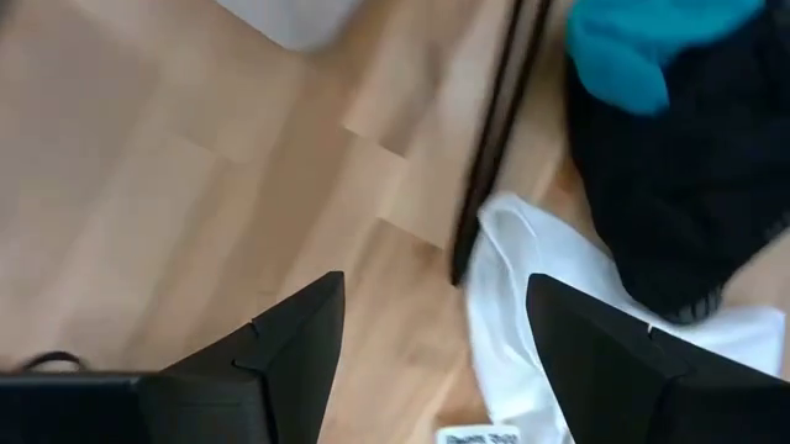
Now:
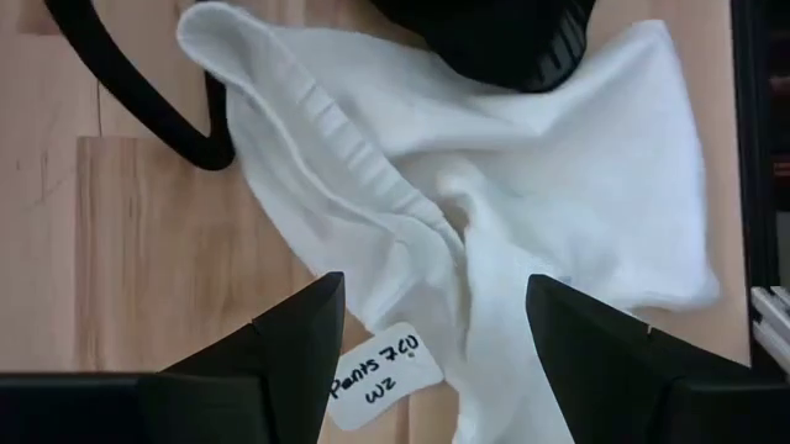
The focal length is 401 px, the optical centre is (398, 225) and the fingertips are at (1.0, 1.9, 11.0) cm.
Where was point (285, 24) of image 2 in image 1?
[528, 201]
